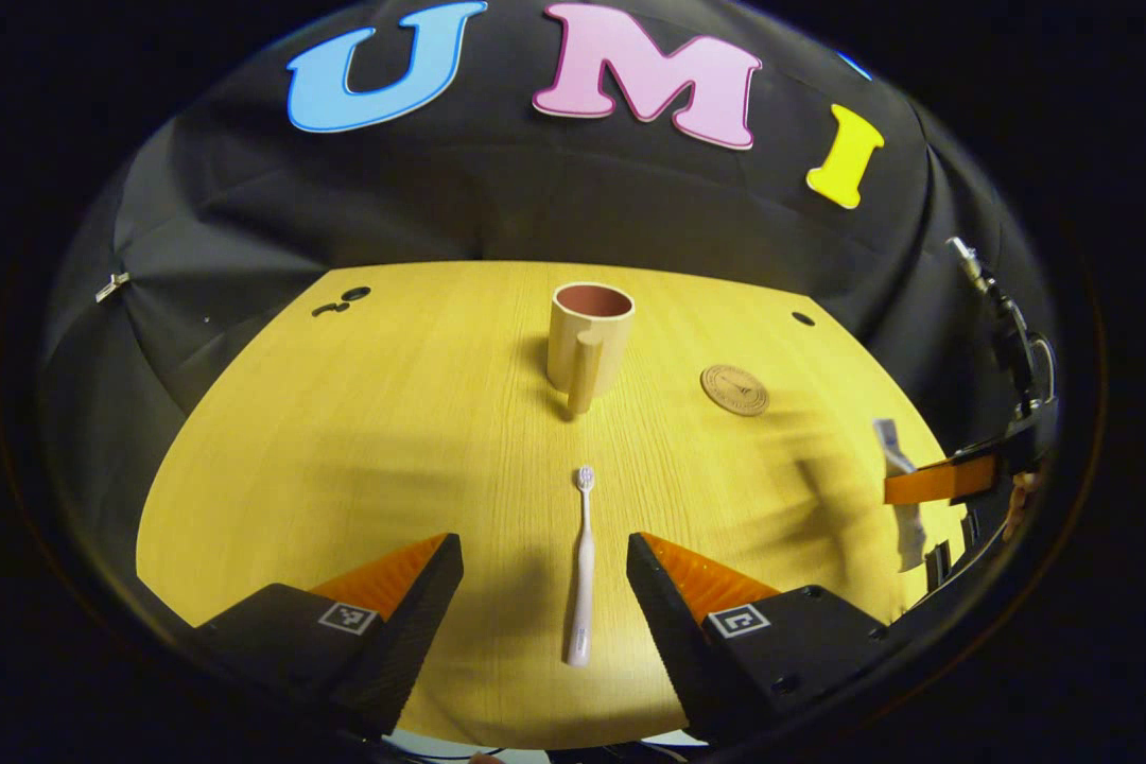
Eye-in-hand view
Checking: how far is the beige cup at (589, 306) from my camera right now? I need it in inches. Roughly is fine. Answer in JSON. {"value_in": 14}
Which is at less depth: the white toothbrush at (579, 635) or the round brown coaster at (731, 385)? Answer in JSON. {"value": "white toothbrush"}
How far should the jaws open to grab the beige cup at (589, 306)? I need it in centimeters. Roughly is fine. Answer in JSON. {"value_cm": 7}
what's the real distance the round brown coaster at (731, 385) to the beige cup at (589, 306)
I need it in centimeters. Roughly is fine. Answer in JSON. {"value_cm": 20}
